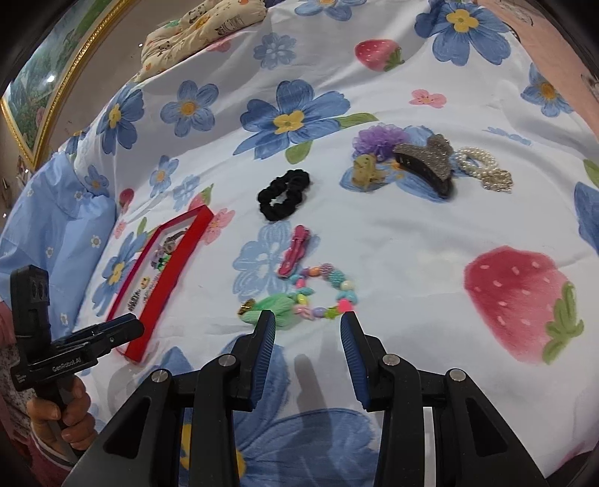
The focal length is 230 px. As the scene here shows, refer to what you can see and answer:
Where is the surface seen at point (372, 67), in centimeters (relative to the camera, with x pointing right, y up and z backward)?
(15.9, 44.0, -38.4)

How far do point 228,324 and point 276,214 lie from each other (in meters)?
0.145

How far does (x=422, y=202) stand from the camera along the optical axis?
0.680ft

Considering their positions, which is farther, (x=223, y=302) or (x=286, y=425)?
(x=223, y=302)

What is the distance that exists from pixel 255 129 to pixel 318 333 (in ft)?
1.710

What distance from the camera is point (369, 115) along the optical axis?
0.369m

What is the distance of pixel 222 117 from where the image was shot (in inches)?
19.72

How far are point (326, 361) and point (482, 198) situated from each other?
0.219 m

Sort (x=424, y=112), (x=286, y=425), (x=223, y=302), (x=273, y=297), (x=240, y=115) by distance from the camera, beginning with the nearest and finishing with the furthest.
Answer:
1. (x=286, y=425)
2. (x=273, y=297)
3. (x=223, y=302)
4. (x=424, y=112)
5. (x=240, y=115)

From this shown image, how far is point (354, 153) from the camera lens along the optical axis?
0.320m

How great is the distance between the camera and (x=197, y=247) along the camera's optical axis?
353 mm

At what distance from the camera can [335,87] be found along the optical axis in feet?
1.436

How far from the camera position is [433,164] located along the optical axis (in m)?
0.202

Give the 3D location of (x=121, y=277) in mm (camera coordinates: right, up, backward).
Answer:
(-474, -53, -458)

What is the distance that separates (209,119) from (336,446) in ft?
2.237

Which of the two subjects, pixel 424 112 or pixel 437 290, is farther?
pixel 424 112

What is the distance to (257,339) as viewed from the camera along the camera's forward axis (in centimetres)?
9.5

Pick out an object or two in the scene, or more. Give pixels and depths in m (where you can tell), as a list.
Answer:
- patterned cushion [202, 22]
- purple scrunchie [377, 139]: 0.272 m
- green bow [284, 307]: 0.193 m
- colourful bead bracelet [330, 293]
- pink clip [293, 250]: 0.242 m
- black scrunchie [283, 194]: 0.300 m
